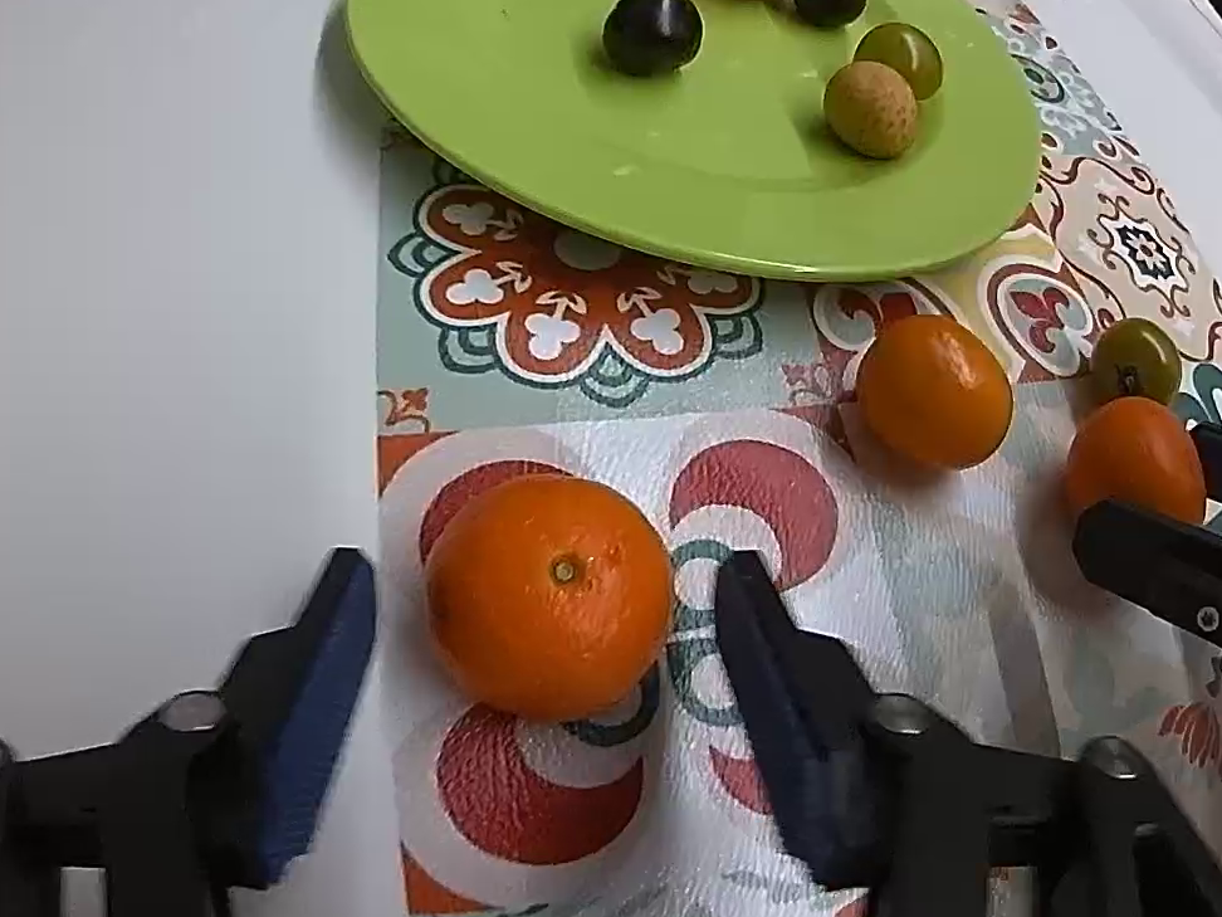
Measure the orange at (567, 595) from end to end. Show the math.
Real span ≈ 3.7 cm
Opposite edges: (425, 607), (674, 587)
Apparent span = √((674 - 425)² + (607 - 587)²) = 250 px
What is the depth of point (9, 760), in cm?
6.3
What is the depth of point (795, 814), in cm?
7.2
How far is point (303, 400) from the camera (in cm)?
15.2
